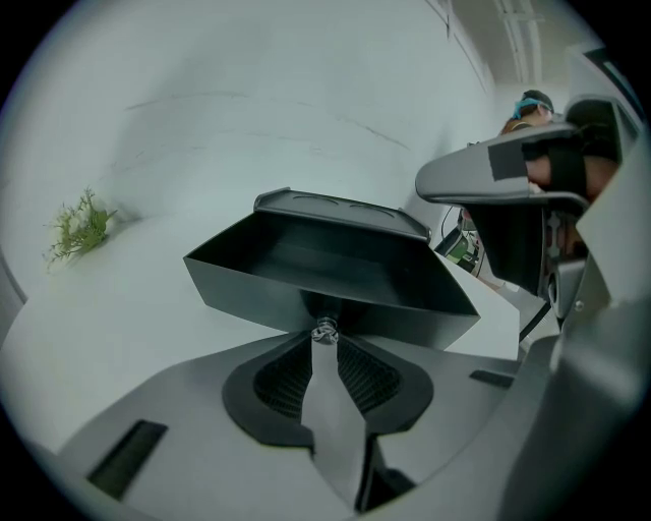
**Question:** Looking at this photo, is the surface at [286, 209] farther from the camera than the surface at [446, 160]?
**Answer:** Yes.

**Question:** I'm checking: the dark box seen at [340, 208] further than 20 inches from the camera?
**Answer:** No.

